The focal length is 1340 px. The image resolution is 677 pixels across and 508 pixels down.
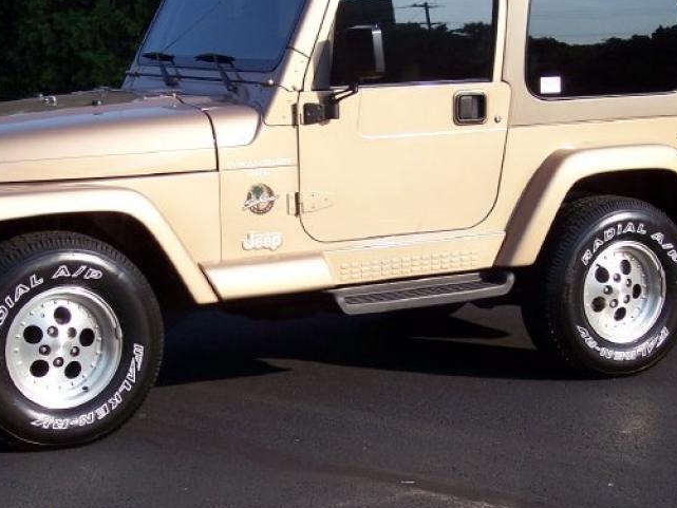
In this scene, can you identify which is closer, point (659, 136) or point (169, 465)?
point (169, 465)

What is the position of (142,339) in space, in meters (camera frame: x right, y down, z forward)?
(-0.83, 0.36, 5.64)

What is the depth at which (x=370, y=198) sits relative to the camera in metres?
6.10

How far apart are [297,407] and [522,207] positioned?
145cm

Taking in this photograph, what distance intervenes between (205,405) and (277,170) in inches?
48.0

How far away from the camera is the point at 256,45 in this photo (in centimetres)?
620

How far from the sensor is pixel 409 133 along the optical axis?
6.16 meters

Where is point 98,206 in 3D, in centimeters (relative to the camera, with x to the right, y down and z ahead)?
(-98, -19, 545)

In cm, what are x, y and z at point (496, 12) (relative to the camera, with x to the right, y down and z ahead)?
(76, -117, 644)

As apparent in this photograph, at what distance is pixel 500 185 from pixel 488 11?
0.84m

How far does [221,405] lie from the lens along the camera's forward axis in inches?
248

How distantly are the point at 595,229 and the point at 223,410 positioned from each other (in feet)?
6.57

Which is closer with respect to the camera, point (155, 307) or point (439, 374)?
point (155, 307)

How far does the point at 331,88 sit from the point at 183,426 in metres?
1.65

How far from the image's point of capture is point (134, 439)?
18.9 feet

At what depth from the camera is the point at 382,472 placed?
5344 mm

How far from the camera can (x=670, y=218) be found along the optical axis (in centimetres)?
713

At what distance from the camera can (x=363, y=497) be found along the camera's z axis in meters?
5.06

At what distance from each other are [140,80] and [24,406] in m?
2.11

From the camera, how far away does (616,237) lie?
21.8 ft
